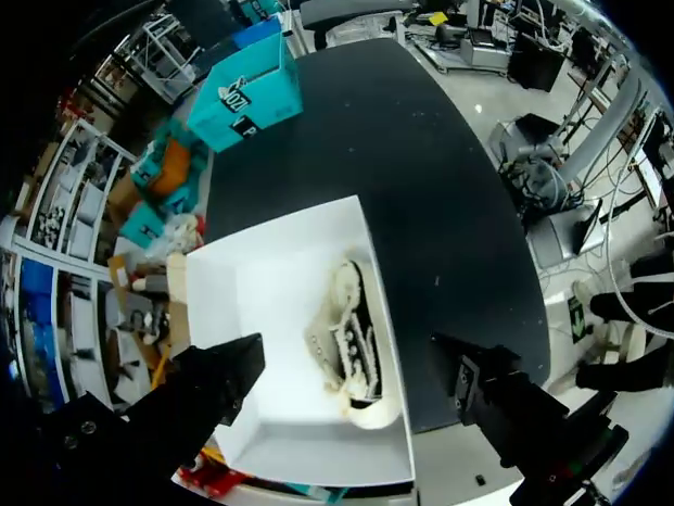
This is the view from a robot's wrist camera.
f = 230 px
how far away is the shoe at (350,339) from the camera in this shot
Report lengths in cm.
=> 25.6 cm
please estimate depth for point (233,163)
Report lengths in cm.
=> 55.0 cm
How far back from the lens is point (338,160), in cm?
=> 46.3 cm
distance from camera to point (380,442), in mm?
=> 299 mm
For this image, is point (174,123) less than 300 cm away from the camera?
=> yes
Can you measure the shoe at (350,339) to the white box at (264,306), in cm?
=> 22.3 cm
